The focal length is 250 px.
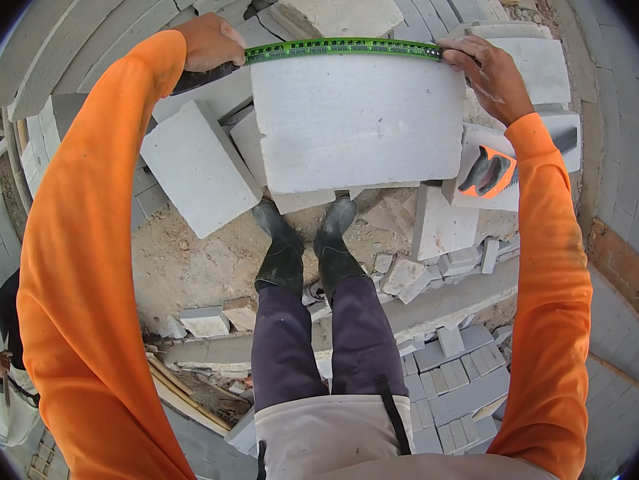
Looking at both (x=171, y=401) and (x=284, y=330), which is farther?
(x=171, y=401)

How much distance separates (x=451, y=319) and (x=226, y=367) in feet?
4.075

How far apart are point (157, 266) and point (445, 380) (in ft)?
6.020

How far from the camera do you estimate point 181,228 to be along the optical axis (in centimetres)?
101.4

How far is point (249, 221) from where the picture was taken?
1018mm

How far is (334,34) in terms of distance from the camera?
1.085ft

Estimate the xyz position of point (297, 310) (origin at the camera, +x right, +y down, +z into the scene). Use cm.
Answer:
(-5.8, 18.6, 62.6)

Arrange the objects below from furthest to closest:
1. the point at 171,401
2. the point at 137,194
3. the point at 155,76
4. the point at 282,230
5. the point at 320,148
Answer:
the point at 171,401 > the point at 282,230 > the point at 137,194 > the point at 320,148 > the point at 155,76

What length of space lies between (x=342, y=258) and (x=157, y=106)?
73.9 cm

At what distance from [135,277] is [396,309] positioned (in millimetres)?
1479

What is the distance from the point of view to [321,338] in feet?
3.863

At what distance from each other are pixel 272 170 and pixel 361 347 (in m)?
0.406

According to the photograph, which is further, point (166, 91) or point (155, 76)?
point (166, 91)

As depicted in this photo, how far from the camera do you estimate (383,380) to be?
43.1 cm

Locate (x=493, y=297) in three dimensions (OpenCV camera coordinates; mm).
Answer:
(953, 306, 1074)

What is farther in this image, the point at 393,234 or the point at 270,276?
the point at 393,234

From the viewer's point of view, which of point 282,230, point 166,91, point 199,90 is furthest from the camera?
point 282,230

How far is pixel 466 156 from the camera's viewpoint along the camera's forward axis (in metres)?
0.446

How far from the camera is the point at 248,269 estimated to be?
1.110 metres

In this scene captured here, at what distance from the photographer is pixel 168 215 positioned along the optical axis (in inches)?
38.61

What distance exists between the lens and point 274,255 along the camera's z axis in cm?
81.7

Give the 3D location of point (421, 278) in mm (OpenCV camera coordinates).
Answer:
(514, 193, 1154)

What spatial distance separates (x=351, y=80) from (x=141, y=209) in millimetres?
633
